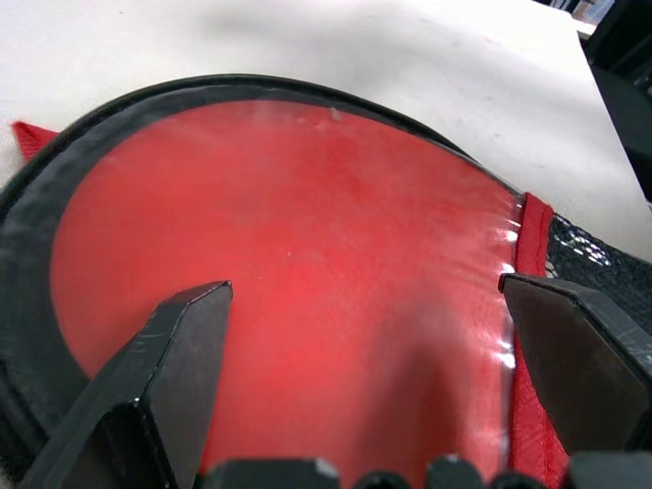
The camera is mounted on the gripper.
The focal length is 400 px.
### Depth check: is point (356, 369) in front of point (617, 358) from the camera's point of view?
no

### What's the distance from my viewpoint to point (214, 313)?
9.0 centimetres

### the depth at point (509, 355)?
12.0 centimetres

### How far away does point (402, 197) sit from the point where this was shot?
14.7 centimetres

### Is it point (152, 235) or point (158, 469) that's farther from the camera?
point (152, 235)

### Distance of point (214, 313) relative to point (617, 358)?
7.7 centimetres

